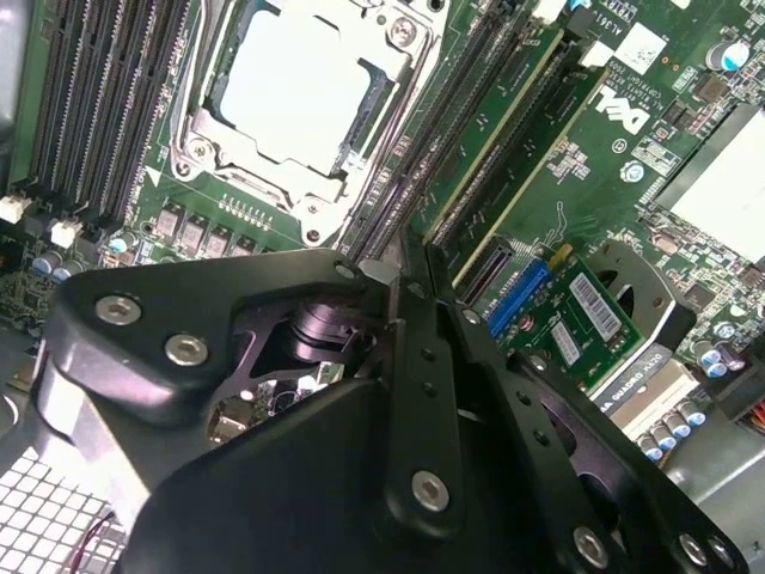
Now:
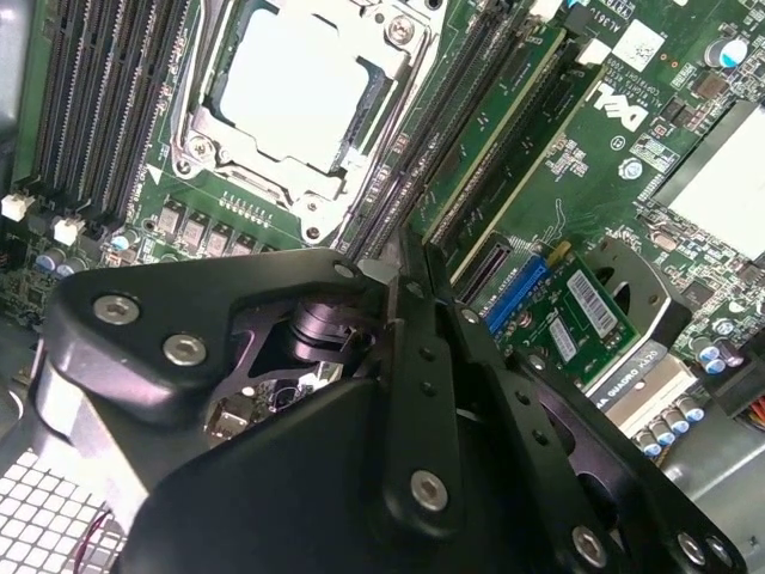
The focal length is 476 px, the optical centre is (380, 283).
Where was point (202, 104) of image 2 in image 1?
[202, 106]
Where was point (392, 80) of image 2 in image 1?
[394, 82]
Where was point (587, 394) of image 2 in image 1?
[591, 397]
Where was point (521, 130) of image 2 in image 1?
[523, 133]
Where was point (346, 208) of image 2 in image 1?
[346, 211]
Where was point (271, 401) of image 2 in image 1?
[270, 405]
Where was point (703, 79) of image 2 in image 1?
[704, 82]
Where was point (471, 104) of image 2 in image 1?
[472, 106]
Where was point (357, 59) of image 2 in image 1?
[359, 61]
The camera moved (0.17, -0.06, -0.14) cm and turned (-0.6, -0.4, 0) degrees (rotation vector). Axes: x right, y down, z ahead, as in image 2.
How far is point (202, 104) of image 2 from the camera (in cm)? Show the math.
Match in image 1: (202, 106)
Lens distortion: small
Without the rotation = (202, 106) rotated by (0.6, 0.4, 0) degrees = (205, 101)
Disparity in x = 205 - 202 = 3 px, too small to triangulate
Depth ≈ 16.7 cm
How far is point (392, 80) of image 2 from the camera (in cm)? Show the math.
Match in image 1: (394, 82)
Lens distortion: small
Without the rotation = (394, 82) rotated by (0.6, 0.4, 0) degrees = (397, 76)
Disparity in x = 397 - 392 = 5 px, too small to triangulate
Depth ≈ 16.1 cm
